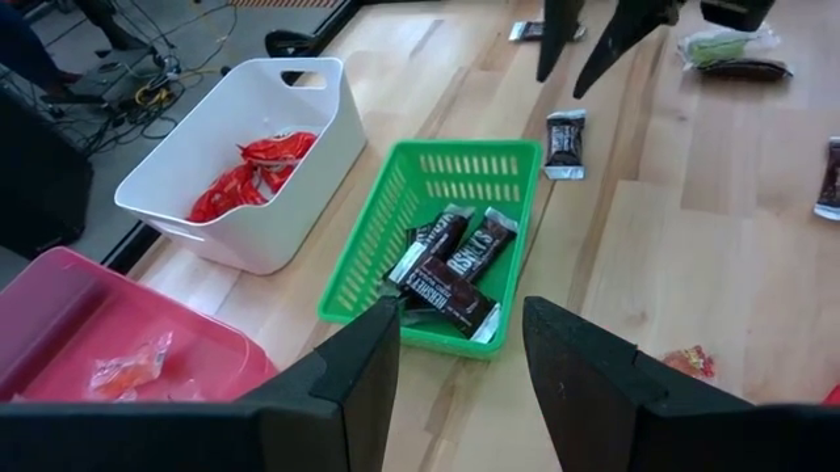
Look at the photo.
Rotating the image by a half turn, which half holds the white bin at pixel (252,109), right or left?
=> Right
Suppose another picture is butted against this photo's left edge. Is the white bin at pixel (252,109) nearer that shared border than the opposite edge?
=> Yes
